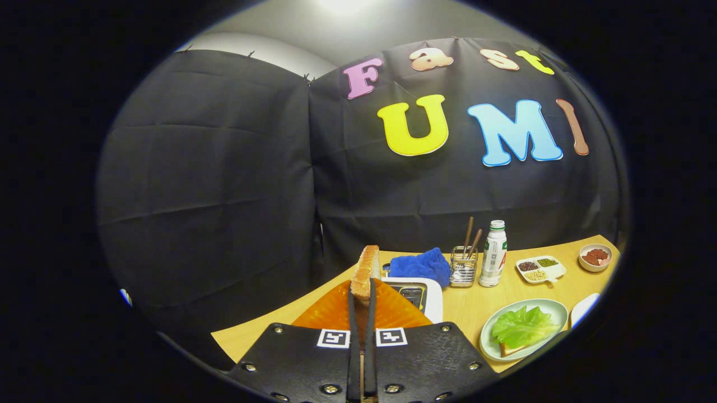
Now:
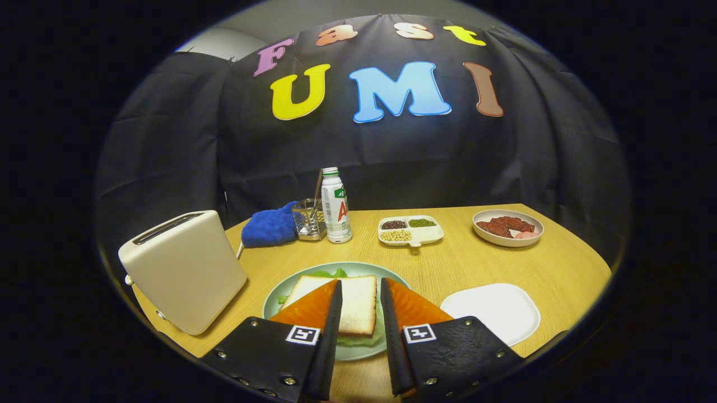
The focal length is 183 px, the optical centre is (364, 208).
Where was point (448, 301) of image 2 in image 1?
out of view
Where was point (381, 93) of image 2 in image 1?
[505, 135]
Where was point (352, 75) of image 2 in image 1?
[470, 111]
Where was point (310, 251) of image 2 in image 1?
[468, 296]
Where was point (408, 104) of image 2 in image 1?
[530, 148]
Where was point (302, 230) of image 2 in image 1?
[455, 278]
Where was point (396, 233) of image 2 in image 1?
[535, 273]
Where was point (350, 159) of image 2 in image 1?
[483, 204]
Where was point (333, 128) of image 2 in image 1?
[460, 169]
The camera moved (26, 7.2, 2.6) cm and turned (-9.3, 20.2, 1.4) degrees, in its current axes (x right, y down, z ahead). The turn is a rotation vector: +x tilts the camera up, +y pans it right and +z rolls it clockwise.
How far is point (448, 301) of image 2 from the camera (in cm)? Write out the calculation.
Match in image 1: out of view, so can't triangulate
Depth by eye ~ 20.8 cm
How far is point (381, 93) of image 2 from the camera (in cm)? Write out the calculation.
Match in image 1: (505, 135)
Lens distortion: too large to triangulate
Depth by eye ~ 53.6 cm
